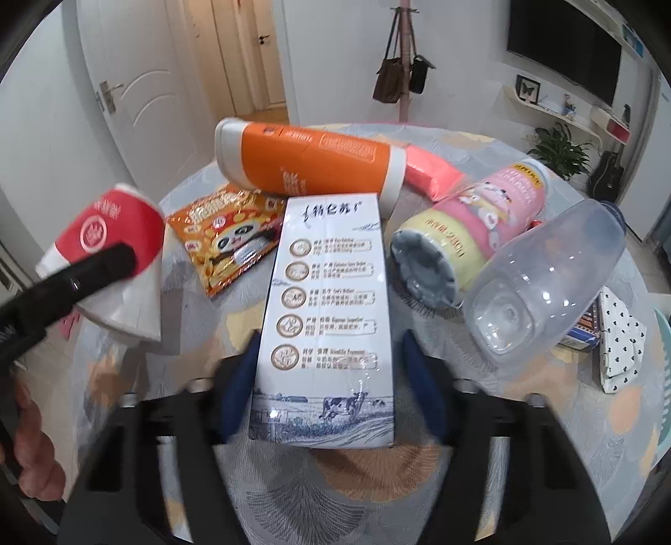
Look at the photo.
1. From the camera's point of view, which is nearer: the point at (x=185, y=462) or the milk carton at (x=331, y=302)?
The point at (x=185, y=462)
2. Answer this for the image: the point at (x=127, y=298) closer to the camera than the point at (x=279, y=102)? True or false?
True
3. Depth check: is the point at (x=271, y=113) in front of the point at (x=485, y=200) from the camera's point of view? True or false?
False
